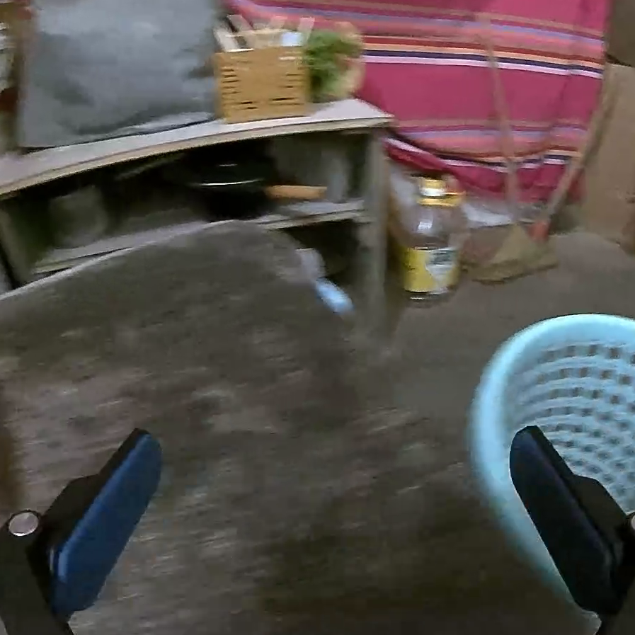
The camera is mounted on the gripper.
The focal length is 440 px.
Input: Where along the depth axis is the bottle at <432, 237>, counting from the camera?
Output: approx. 108.2 centimetres
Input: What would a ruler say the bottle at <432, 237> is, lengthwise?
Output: approx. 32.5 centimetres
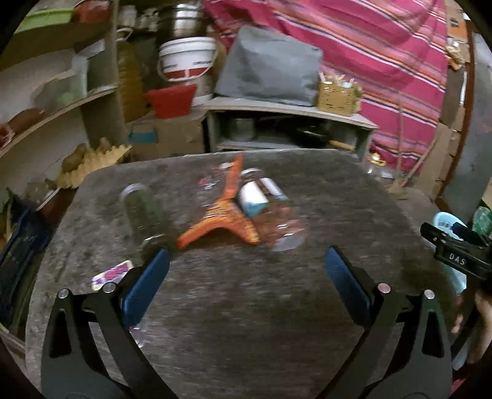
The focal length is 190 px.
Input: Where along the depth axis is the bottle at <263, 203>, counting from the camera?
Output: approx. 24.4 centimetres
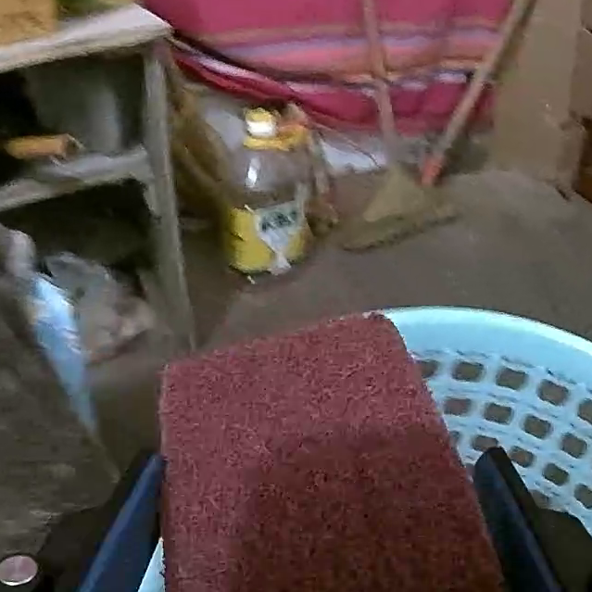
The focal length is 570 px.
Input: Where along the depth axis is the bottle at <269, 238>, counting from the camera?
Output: approx. 103.1 centimetres
